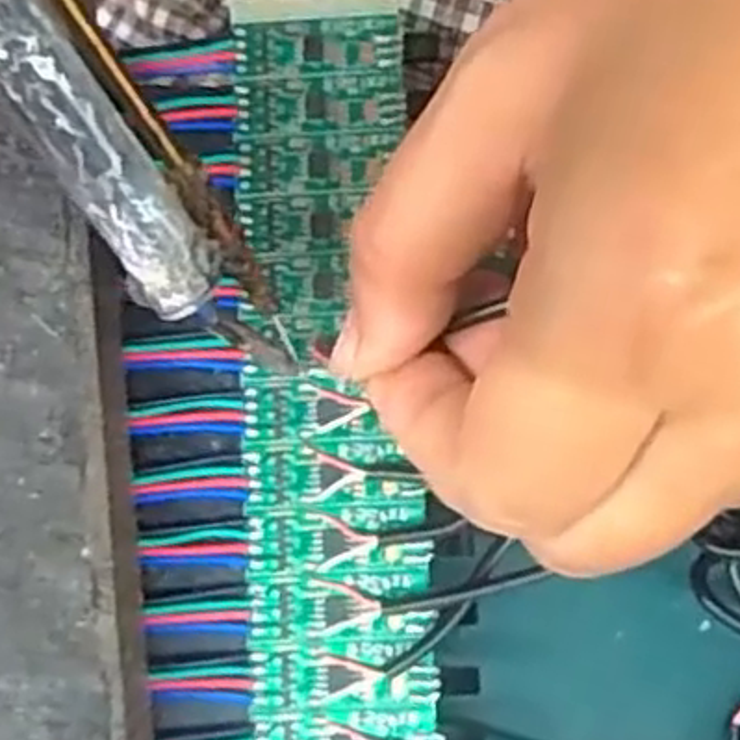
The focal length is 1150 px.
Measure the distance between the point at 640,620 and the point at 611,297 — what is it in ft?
0.348

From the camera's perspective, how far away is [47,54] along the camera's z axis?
0.547 feet

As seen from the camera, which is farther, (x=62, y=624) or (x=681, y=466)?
(x=62, y=624)

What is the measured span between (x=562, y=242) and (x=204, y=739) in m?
0.111

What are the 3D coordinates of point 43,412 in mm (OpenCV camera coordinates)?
(-54, 7, 190)

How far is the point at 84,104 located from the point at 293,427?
0.228 feet

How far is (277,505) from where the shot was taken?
0.679 ft

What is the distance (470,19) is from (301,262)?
0.337 ft

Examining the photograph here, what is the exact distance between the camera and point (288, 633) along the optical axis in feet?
0.661

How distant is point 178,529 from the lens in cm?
20.7

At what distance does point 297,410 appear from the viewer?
0.692 ft

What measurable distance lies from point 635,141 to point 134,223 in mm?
79

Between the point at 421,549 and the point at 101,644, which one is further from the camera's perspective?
the point at 421,549

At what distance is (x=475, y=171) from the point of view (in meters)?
0.171

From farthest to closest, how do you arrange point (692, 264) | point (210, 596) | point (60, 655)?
1. point (210, 596)
2. point (60, 655)
3. point (692, 264)

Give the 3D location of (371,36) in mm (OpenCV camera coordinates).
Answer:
(0, -65, 228)

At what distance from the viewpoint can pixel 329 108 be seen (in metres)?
0.225

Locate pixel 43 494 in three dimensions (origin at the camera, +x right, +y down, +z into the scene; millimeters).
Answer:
(-54, 20, 186)

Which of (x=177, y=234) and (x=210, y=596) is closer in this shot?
(x=177, y=234)

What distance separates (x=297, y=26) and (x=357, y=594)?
111 millimetres

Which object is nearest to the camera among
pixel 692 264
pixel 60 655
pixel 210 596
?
pixel 692 264

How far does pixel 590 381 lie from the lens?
0.143 metres

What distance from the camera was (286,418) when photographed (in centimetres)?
21.1
